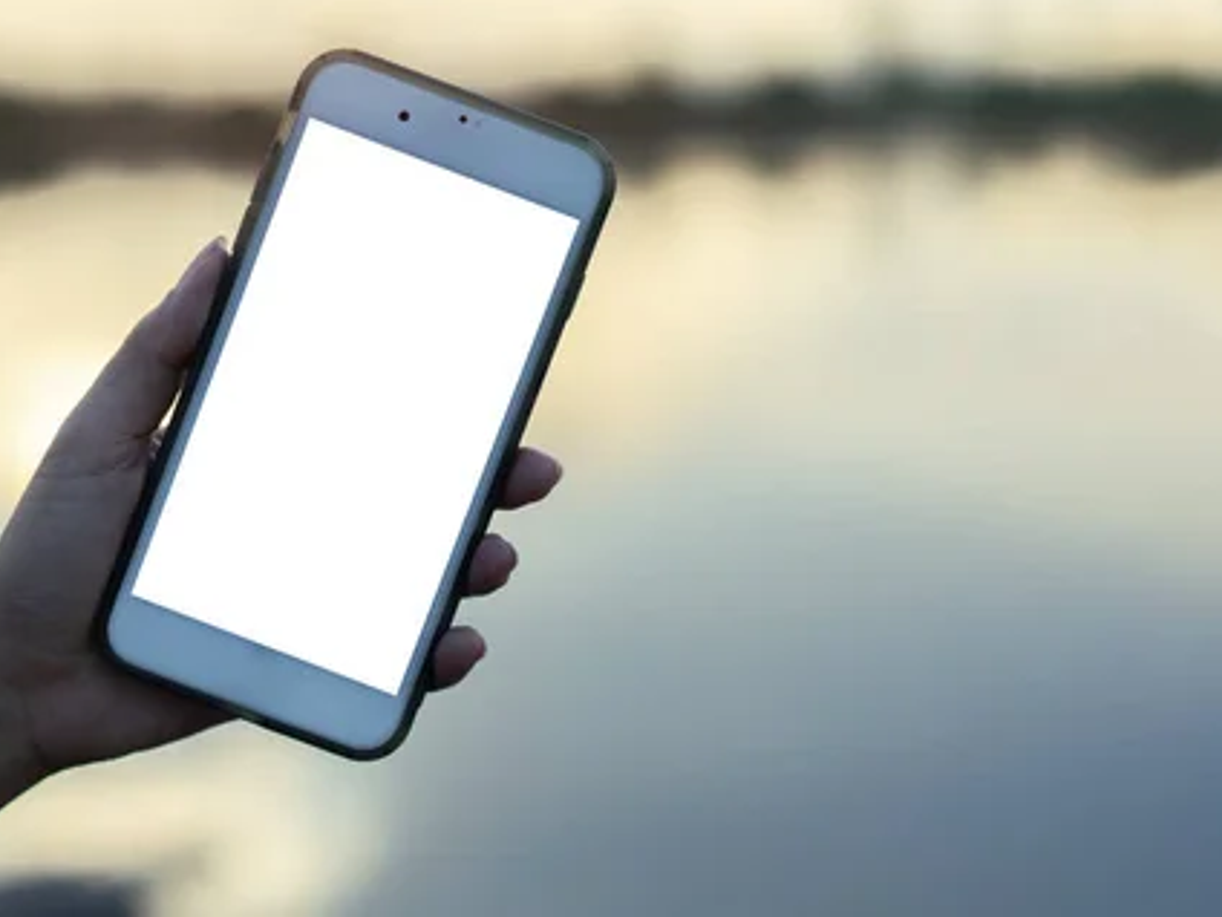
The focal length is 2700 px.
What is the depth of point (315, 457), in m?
0.661
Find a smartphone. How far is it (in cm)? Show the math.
Location: (353, 405)
Edge pixels: (237, 710), (468, 93)
Size in pixels = sqrt((468 - 237)^2 + (710 - 93)^2) = 659 px
Real size ≈ 16.0 cm
Depth = focal length * real size / size in pixels = 2700 * 16.0 / 659 = 65.6 cm
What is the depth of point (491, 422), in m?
0.657
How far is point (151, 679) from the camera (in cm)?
64.7
